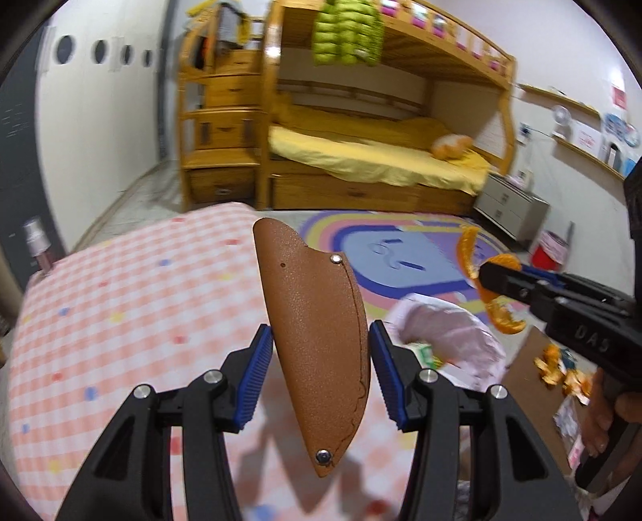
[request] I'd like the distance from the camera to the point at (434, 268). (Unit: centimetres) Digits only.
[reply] 108.2
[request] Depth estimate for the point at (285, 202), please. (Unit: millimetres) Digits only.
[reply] 1316
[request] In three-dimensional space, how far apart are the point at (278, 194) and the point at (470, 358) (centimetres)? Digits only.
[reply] 116.9
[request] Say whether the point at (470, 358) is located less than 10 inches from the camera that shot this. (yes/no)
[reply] No.
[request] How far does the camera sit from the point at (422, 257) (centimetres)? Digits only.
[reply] 114.7
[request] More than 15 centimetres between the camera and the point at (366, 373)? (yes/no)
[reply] No.
